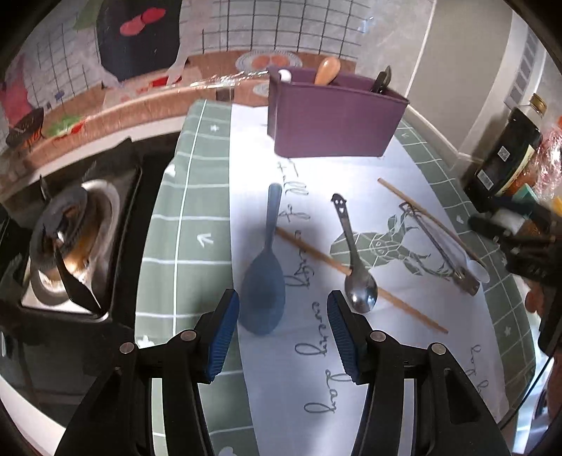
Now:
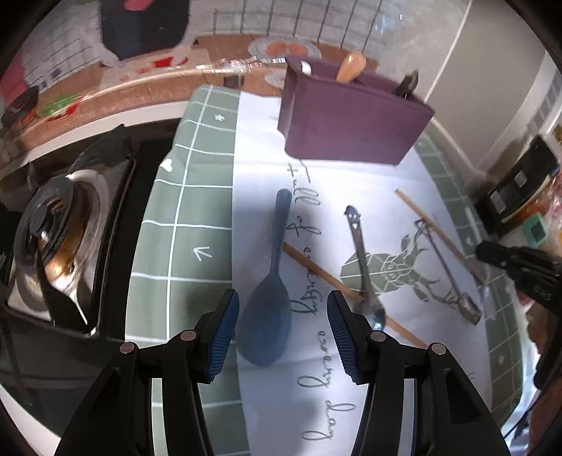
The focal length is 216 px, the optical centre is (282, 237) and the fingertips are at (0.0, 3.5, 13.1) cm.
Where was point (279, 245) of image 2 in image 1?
[272, 229]
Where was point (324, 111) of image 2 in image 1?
[304, 112]
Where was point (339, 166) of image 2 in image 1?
[325, 160]
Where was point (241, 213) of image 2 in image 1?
[238, 206]
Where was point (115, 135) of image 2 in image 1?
[122, 148]
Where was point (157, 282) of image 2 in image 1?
[166, 266]
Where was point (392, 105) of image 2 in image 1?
[368, 101]
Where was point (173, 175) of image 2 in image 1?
[176, 178]
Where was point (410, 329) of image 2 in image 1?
[403, 298]
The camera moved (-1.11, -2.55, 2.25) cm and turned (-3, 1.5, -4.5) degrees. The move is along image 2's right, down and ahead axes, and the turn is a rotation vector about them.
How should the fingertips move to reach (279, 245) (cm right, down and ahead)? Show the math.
In image 1: (272, 229)
Lens distortion: small
Without the rotation = (272, 229) rotated by (3, -1.5, 4.5) degrees = (267, 217)
Shift in y = 217 − 245 = -28 px
Pixels from centre = 217 − 237 = -20 px
Depth = (focal length × move down − pixels from centre × move ahead) / shift = (216 × (-2.55) − (-20) × 2.25) / (-28) = (-550.8 − (-45)) / (-28) = -505.8 / (-28) = 18.1 cm
Right of the camera = (x − centre x) × depth / focal length = (279 − 282) × 18.1 / 216 = -0.3 cm
Down from the camera = (y − centre y) × depth / focal length = (245 − 237) × 18.1 / 216 = 0.7 cm
Offset = (right, down, depth) − fingertips = (-0.3, 0.7, 18.1) − (0.0, 3.5, 13.1) = (-0.3, -2.8, 5.0) cm
Between the fingers? no
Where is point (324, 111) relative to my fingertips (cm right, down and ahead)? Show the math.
In image 1: (304, 112)
Lens distortion: too large to triangulate
Depth ≈ 18.4 cm
Right of the camera ≈ 4.2 cm
Down from the camera ≈ -12.4 cm
Offset = (right, down, depth) − fingertips = (4.2, -12.4, 18.4) − (0.0, 3.5, 13.1) = (4.2, -15.9, 5.3) cm
Between the fingers? no
